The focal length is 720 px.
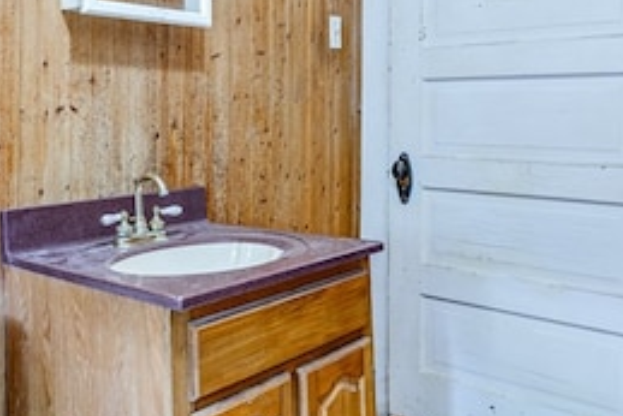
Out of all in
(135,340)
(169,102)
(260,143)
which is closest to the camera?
(135,340)

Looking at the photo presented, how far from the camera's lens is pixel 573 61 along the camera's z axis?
2.20m

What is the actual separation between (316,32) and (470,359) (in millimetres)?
1163

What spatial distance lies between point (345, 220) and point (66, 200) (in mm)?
1200

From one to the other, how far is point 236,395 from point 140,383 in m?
0.19

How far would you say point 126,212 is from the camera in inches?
67.6

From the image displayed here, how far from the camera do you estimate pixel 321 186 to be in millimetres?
2476

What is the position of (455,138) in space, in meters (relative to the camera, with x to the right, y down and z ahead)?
(0.44, -0.24, 2.43)

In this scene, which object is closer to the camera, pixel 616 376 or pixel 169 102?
pixel 169 102

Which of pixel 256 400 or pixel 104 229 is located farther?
pixel 104 229

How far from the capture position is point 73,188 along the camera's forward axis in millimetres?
1632

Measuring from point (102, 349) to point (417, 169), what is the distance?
1.46 m

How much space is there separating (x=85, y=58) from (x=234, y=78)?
55 centimetres

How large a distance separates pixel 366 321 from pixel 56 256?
0.71 meters

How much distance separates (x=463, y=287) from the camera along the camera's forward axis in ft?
8.19

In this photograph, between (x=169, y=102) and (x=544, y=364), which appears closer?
(x=169, y=102)

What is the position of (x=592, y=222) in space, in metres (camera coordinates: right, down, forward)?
(0.77, 0.02, 2.25)

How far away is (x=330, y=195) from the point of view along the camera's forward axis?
2527mm

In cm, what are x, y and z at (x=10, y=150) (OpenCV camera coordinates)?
(-66, -12, 148)

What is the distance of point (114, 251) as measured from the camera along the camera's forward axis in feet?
5.15

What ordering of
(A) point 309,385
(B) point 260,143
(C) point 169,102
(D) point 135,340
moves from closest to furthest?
(D) point 135,340 → (A) point 309,385 → (C) point 169,102 → (B) point 260,143

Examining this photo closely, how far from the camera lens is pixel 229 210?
6.88 ft

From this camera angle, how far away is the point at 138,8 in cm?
164
